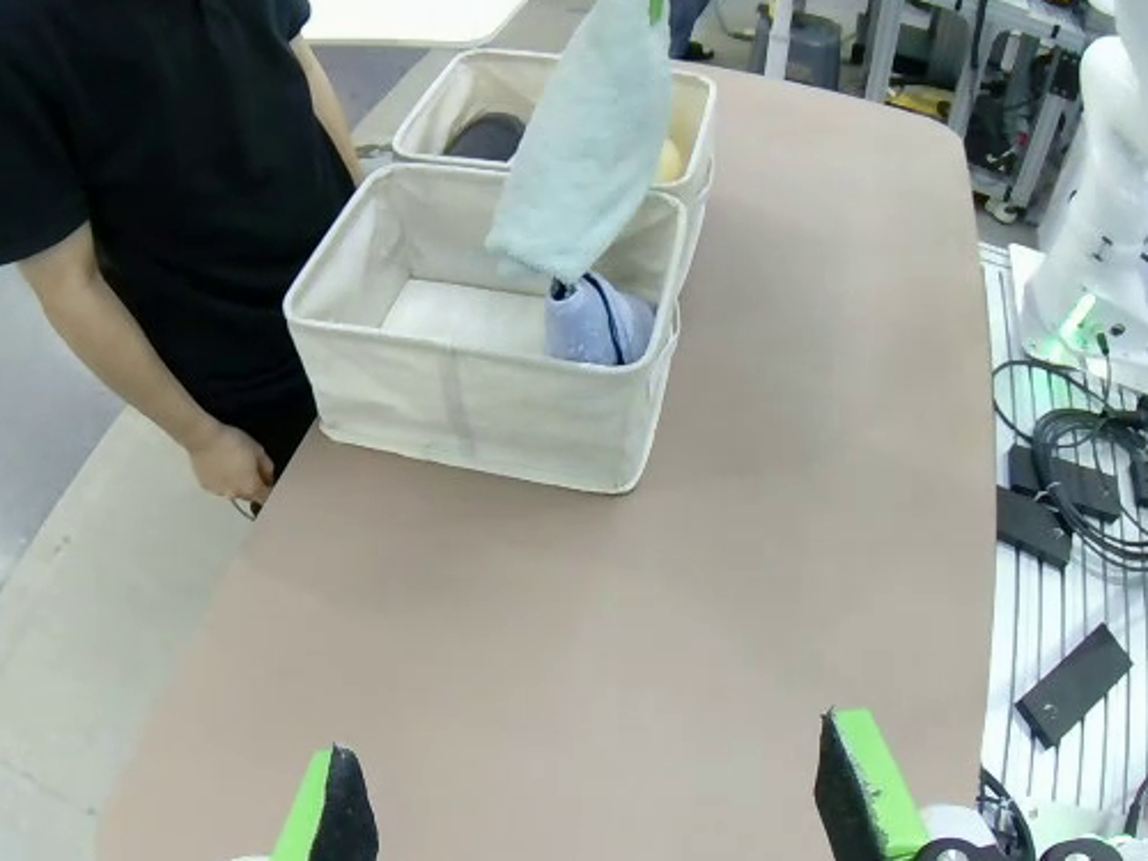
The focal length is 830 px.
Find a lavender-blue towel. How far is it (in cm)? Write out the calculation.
Pixel: (593, 322)
Opposite edges: (592, 364), (605, 281)
Apparent size = sqrt((605 - 592)^2 + (364 - 281)^2) = 84 px
Real size ≈ 5.9 cm
Distance from the camera = focal length * real size / apparent size = 830 * 5.9 / 84 = 58.3 cm
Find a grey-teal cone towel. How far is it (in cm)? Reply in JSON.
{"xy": [588, 122], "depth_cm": 47.1}
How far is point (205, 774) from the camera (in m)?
0.55
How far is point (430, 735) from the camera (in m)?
0.56
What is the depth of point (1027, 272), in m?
1.00
